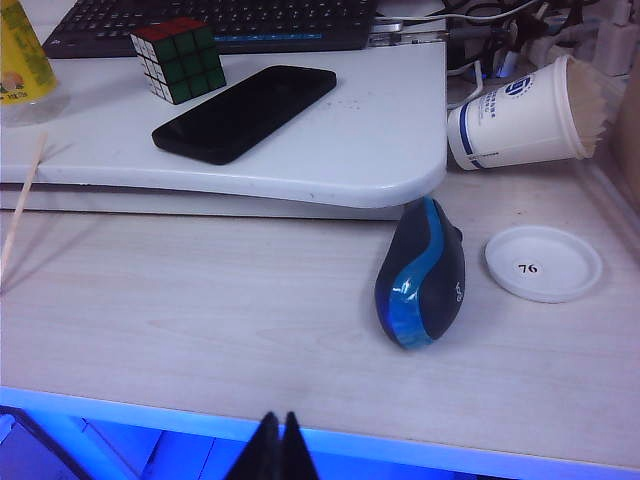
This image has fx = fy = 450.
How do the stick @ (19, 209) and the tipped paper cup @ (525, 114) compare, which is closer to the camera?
The tipped paper cup.
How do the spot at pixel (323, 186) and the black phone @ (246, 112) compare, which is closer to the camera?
The spot at pixel (323, 186).
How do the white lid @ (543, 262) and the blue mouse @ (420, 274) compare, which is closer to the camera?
The blue mouse.
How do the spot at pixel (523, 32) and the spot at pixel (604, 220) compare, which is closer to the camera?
The spot at pixel (604, 220).
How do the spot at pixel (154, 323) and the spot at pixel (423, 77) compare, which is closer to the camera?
The spot at pixel (154, 323).
